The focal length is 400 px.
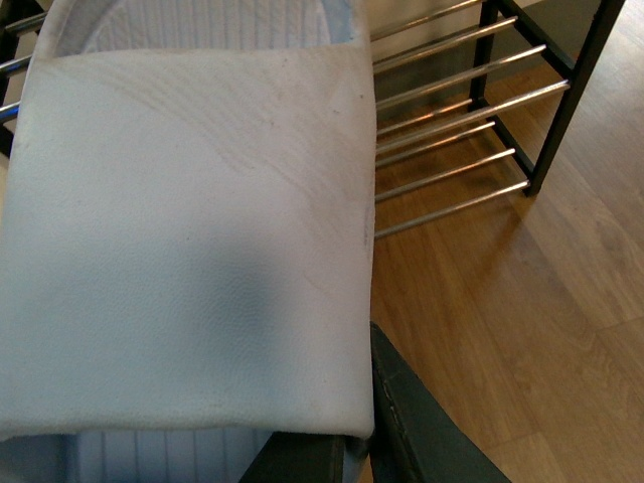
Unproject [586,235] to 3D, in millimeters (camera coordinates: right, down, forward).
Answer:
(362, -14, 544)

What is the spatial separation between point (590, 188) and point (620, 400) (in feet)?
0.949

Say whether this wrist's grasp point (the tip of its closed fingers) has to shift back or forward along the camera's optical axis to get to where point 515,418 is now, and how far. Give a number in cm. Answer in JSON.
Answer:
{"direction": "forward", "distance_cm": 37.0}

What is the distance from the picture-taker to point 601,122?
61.2 cm

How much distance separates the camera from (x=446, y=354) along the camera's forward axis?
519 mm

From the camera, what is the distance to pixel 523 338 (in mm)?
506

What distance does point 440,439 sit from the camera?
0.204 ft

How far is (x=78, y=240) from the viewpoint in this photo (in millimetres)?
68

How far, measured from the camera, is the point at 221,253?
67 mm

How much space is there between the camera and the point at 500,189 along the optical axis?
0.589 meters

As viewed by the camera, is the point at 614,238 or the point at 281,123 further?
the point at 614,238

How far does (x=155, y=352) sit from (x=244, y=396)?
0.052ft

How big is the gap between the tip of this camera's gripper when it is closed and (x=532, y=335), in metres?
0.490

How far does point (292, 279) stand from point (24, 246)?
47mm

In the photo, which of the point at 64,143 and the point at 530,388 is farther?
the point at 530,388

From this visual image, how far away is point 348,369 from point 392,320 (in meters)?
0.499

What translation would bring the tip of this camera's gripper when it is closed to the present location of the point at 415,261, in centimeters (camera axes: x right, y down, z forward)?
(12.8, -0.1, 48.7)

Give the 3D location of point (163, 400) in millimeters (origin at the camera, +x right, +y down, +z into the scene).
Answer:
(-24, 24, 61)

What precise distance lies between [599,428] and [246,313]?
534mm

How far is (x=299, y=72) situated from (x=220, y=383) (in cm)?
5.8

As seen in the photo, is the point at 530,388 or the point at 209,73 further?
the point at 530,388

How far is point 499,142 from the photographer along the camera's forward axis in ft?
2.132

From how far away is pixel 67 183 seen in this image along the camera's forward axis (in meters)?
0.071

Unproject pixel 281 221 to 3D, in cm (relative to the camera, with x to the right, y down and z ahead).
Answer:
(-0.7, -0.4, 7.0)

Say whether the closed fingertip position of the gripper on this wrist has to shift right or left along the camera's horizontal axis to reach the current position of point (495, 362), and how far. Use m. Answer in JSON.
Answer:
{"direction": "right", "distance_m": 0.210}
